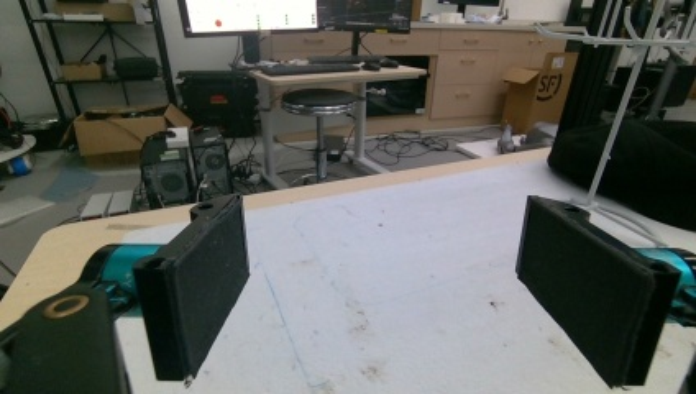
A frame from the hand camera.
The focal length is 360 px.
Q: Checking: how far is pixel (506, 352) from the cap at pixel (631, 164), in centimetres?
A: 36.7
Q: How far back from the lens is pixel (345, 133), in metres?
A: 2.832
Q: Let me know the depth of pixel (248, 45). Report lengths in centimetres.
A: 169.8
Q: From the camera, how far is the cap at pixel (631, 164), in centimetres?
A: 47.0
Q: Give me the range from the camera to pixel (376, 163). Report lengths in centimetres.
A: 239.5
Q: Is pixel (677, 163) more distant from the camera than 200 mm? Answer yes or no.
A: Yes
